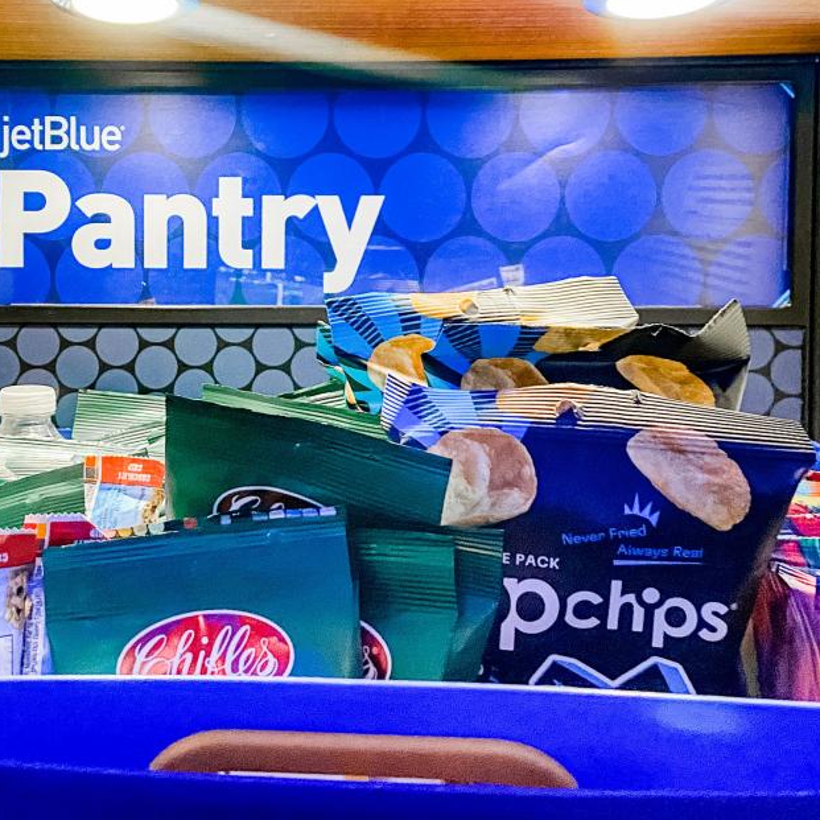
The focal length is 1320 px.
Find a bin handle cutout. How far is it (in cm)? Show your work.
Location: (365, 758)
Endpoints: (167, 750), (571, 774)
Span in the image = sqrt((571 - 167)**2 + (774 - 750)**2) = 405 px
Real span ~ 13.7 cm
Distance = focal length * real span / span in the image = 1320 * 13.7 / 405 = 44.7 cm
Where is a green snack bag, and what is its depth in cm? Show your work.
Location: (207, 600)
Endpoints: (49, 610), (355, 592)
Span in the image = sqrt((355 - 49)**2 + (610 - 592)**2) = 307 px
Real span ~ 12.0 cm
Distance = focal length * real span / span in the image = 1320 * 12.0 / 307 = 51.6 cm
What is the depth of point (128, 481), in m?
0.67
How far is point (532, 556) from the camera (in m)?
0.54
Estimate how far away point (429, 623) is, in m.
0.53
